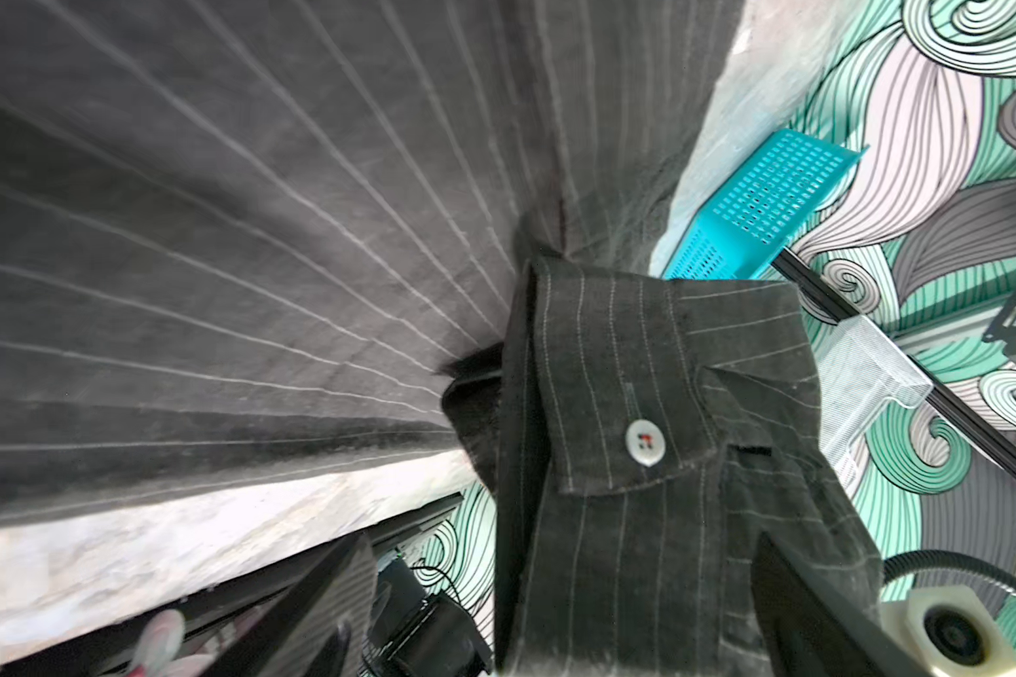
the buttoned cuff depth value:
0.13 metres
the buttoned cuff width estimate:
0.05 metres
